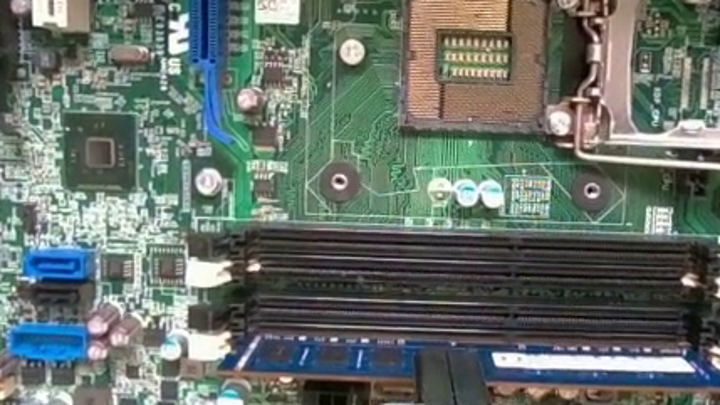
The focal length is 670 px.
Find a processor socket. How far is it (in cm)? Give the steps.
Pixel: (474, 56)
Edges: (403, 57), (546, 62)
Apparent size = sqrt((546 - 403)**2 + (62 - 57)**2) = 143 px
True size ~ 4.1 cm
Depth = focal length * true size / apparent size = 670 * 4.1 / 143 = 19.2 cm
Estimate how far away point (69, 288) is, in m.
0.20
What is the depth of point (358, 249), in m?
0.19
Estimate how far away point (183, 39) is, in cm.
19.3
